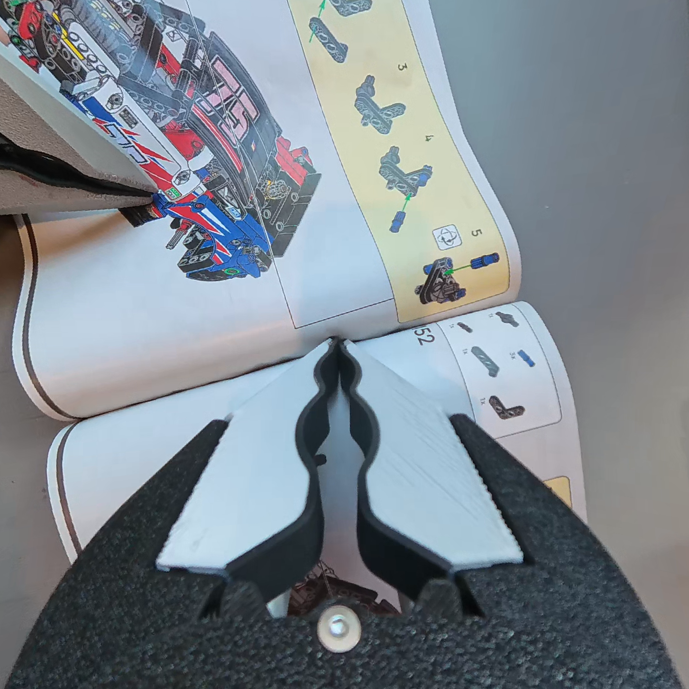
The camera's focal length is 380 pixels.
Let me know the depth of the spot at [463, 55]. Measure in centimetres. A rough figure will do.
18
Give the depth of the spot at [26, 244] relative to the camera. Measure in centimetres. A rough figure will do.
17
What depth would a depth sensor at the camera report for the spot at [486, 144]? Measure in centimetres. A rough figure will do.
18
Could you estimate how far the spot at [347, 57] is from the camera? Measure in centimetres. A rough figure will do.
17
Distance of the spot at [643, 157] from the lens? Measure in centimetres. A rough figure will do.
18
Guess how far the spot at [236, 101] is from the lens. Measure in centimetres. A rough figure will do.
17
